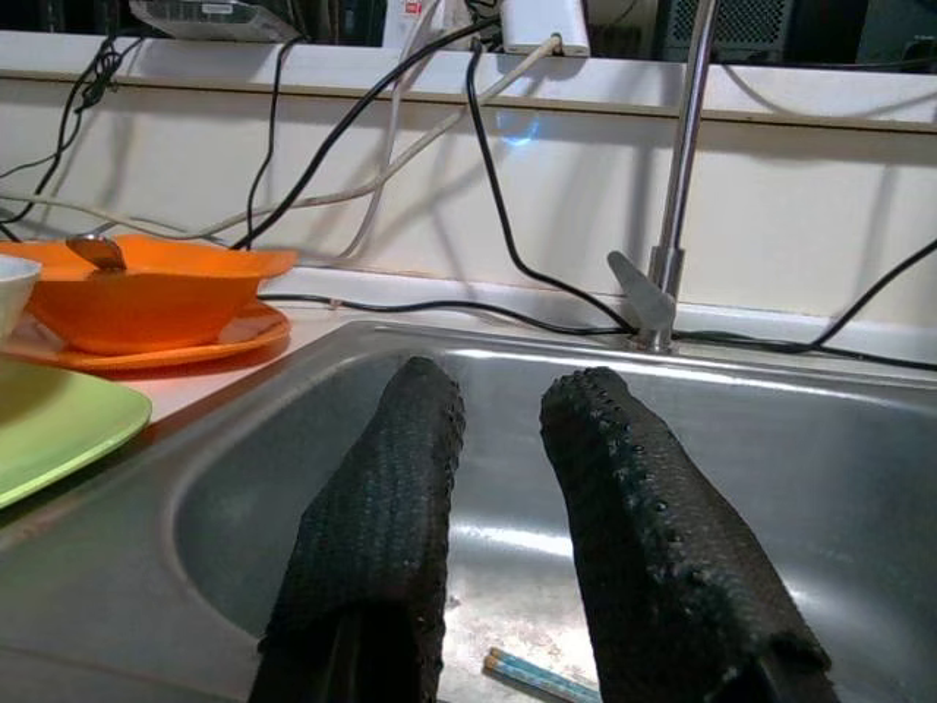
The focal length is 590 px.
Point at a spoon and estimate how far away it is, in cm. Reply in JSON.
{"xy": [98, 249], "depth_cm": 29.6}
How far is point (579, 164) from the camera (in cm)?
54.4
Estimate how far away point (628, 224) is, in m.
0.551
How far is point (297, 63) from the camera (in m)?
0.534
